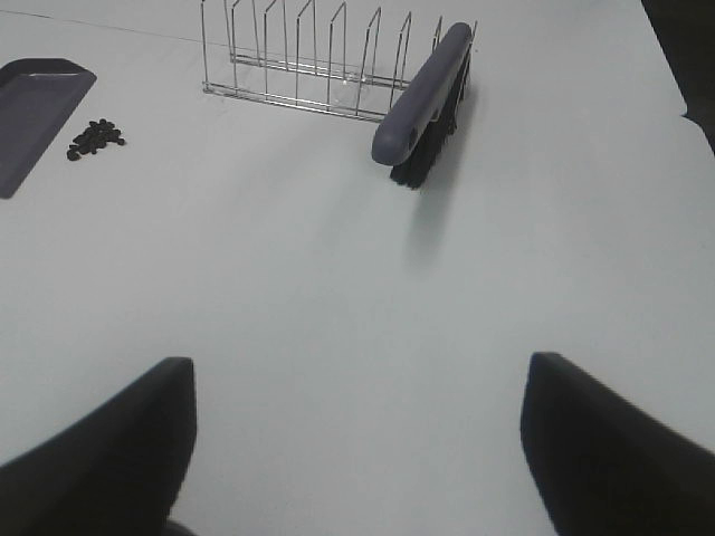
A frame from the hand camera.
Say how much deeper the beans seen at column 95, row 140 sits than the brush seen at column 425, row 107. In m, please. That's about 0.139 metres.
ok so the spot at pixel column 308, row 243 and the spot at pixel column 608, row 108, which one is further away from the camera in this shot It's the spot at pixel column 608, row 108.
The spot at pixel column 430, row 180 is further than the spot at pixel column 115, row 229 by how much in m? by 0.085 metres
How far into the scene is the spot at pixel column 24, row 233, counting from the camera in m? Maybe 0.483 metres.
Need the closer of the spot at pixel column 403, row 396 and the spot at pixel column 105, row 487 to the camera. Pretty sure it's the spot at pixel column 105, row 487.
